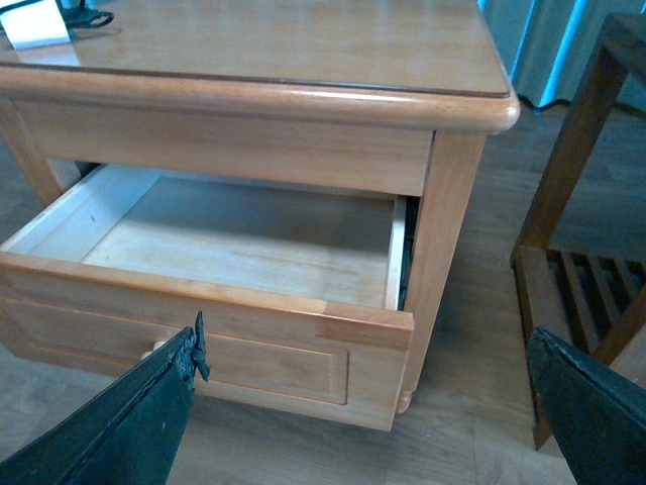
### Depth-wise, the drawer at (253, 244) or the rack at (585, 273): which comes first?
the drawer

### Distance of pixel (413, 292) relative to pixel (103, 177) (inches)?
14.6 inches

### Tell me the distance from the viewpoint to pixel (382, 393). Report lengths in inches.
11.7 inches

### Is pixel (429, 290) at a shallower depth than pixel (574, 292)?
yes

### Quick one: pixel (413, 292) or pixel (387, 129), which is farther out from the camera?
pixel (413, 292)

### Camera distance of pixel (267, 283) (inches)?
16.5 inches

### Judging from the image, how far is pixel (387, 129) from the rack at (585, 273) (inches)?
26.0 inches

